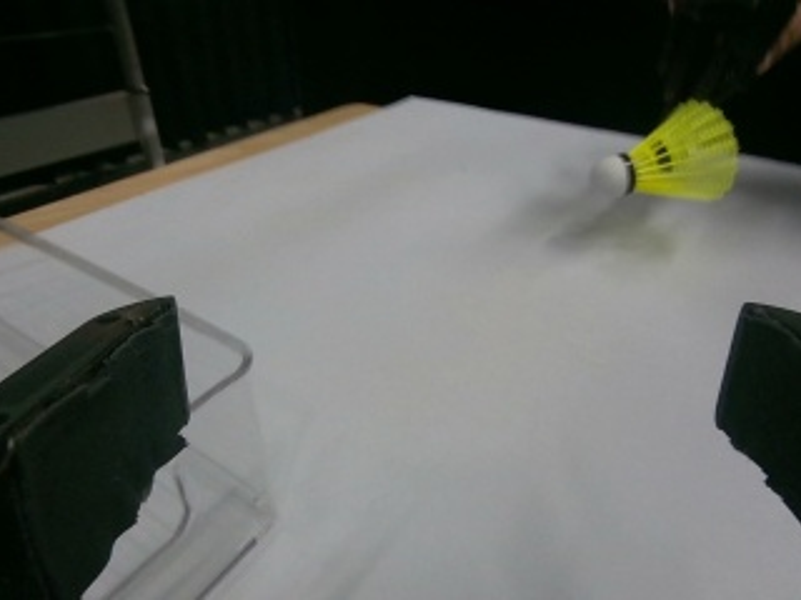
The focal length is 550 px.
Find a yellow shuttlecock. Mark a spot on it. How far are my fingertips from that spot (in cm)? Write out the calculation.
Where the fingertips would meet: at (446, 336), depth ≈ 11.4 cm
Yellow shuttlecock: at (679, 166), depth ≈ 34.7 cm
Ahead = object depth - fingertip depth = 34.7 - 11.4 = 23.3 cm
Right of the fingertips ≈ 16.9 cm
Down from the fingertips ≈ -9.4 cm
Distance = √(ahead² + right² + down²) = √(23.3² + 16.9² + (-9.4)²) = 30.3 cm
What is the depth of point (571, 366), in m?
0.28
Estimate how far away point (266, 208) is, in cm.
42.7
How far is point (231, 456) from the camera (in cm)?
16.6
